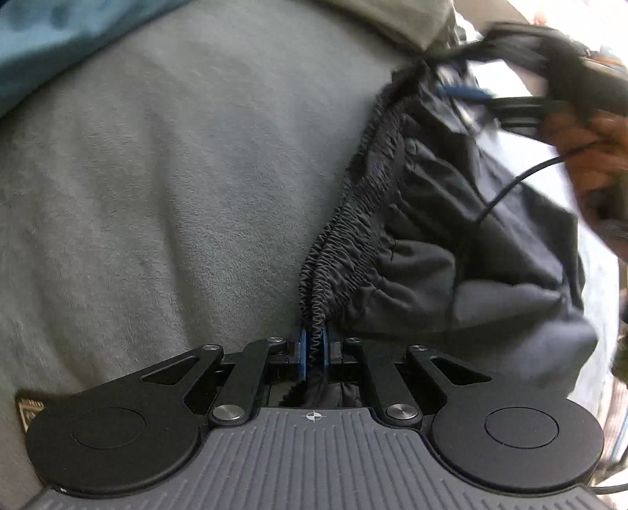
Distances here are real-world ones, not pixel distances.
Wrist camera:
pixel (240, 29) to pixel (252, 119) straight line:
0.118 m.
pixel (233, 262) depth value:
0.169 m.
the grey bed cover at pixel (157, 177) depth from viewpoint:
0.158 m.
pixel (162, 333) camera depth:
0.144 m.
